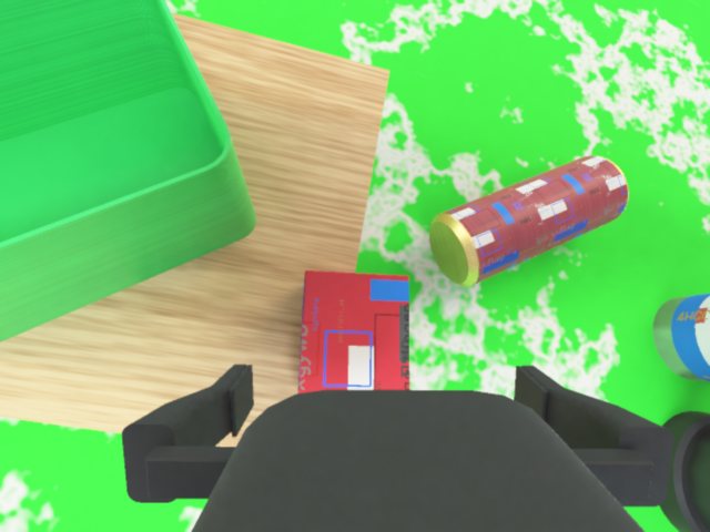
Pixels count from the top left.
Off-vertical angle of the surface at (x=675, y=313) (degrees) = 1
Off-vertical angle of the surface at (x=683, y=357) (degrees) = 1
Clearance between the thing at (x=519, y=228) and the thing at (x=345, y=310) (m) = 0.039
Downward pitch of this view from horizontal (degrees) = 75
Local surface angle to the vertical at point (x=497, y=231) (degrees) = 87
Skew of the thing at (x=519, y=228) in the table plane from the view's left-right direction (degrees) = 24
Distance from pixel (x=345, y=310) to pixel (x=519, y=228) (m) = 0.121
